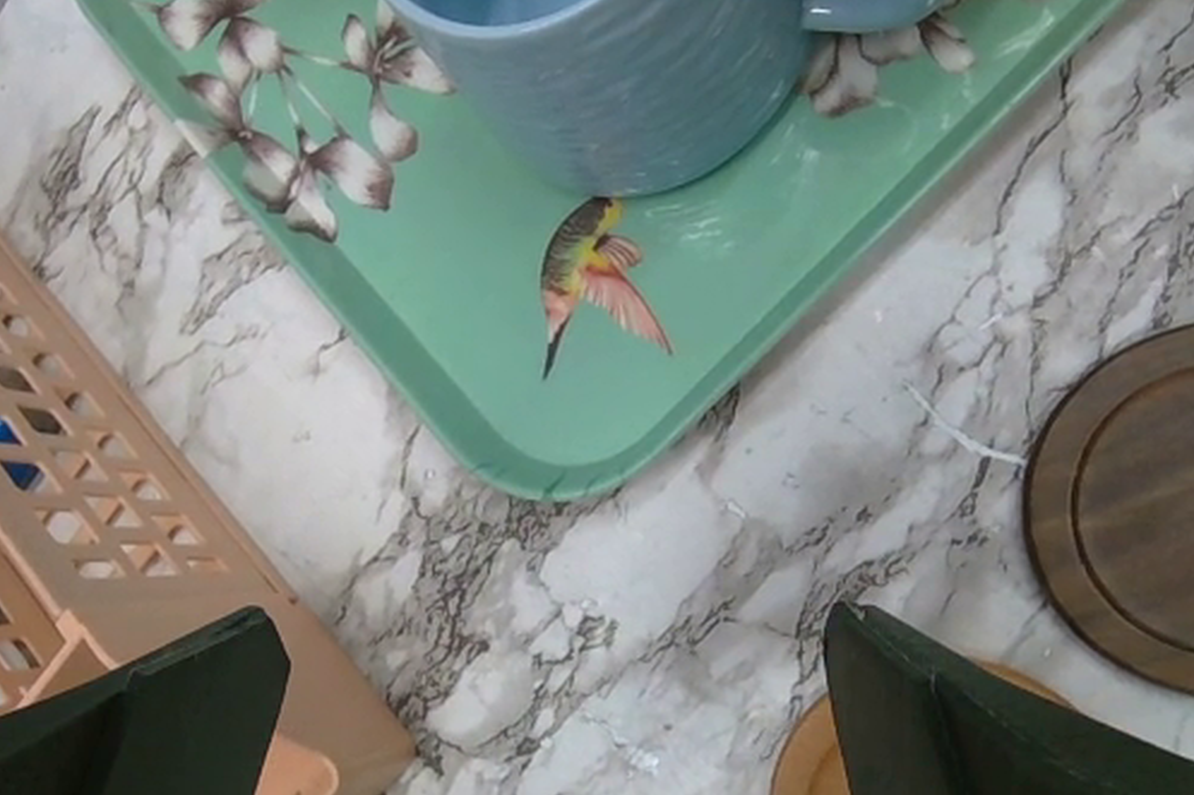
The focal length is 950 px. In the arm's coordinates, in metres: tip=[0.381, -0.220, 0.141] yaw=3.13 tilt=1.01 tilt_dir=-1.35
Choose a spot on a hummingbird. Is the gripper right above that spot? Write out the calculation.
Hummingbird: at (584, 262)
Going straight down, the gripper lands at: (722, 613)
Error right in the picture: about -0.037 m
Error up in the picture: about 0.104 m
Picture right, in the arm's axes = (cos(yaw), sin(yaw)) = (cos(3.13), sin(3.13)) = (-1.000, 0.012)
Picture up, in the arm's axes = (-sin(yaw), cos(yaw)) = (-0.012, -1.000)
Move = error right * picture right + error up * picture up = -0.037 * (-1.000, 0.012) + 0.104 * (-0.012, -1.000) = (0.036, -0.104) m
New position = tip + move = (0.381, -0.220) + (0.036, -0.104) = (0.417, -0.324) m
Length of the move = sqrt(0.036^2 + (-0.104)^2) = 0.110 m
Lined up (within 0.02 m)? 0.110 >= 0.02, so no
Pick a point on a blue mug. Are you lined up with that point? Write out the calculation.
Blue mug: at (628, 51)
Going straight down, the gripper lands at: (722, 613)
Error right in the picture: about -0.001 m
Error up in the picture: about 0.123 m
Picture right, in the arm's axes = (cos(yaw), sin(yaw)) = (cos(3.13), sin(3.13)) = (-1.000, 0.012)
Picture up, in the arm's axes = (-sin(yaw), cos(yaw)) = (-0.012, -1.000)
Move = error right * picture right + error up * picture up = -0.001 * (-1.000, 0.012) + 0.123 * (-0.012, -1.000) = (0.000, -0.123) m
New position = tip + move = (0.381, -0.220) + (0.000, -0.123) = (0.381, -0.343) m
Length of the move = sqrt(0.000^2 + (-0.123)^2) = 0.123 m
Lined up (within 0.02 m)? 0.123 >= 0.02, so no
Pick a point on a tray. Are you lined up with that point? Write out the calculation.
Tray: at (255, 30)
Going straight down, the gripper lands at: (722, 613)
Error right in the picture: about -0.157 m
Error up in the picture: about 0.202 m
Picture right, in the arm's axes = (cos(yaw), sin(yaw)) = (cos(3.13), sin(3.13)) = (-1.000, 0.012)
Picture up, in the arm's axes = (-sin(yaw), cos(yaw)) = (-0.012, -1.000)
Move = error right * picture right + error up * picture up = -0.157 * (-1.000, 0.012) + 0.202 * (-0.012, -1.000) = (0.155, -0.204) m
New position = tip + move = (0.381, -0.220) + (0.155, -0.204) = (0.536, -0.424) m
Length of the move = sqrt(0.155^2 + (-0.204)^2) = 0.256 m
Lined up (within 0.02 m)? 0.256 >= 0.02, so no
